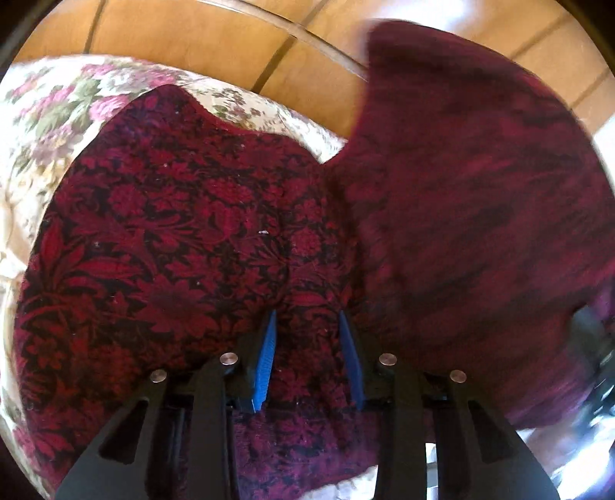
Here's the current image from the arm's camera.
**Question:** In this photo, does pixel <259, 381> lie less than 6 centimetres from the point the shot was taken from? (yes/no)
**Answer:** No

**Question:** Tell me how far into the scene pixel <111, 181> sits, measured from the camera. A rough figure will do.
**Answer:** About 8 centimetres

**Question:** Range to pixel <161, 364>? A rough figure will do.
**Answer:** About 7 centimetres

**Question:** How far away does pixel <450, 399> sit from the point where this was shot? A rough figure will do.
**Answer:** About 6 centimetres

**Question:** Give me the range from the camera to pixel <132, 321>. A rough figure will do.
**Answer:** About 7 centimetres

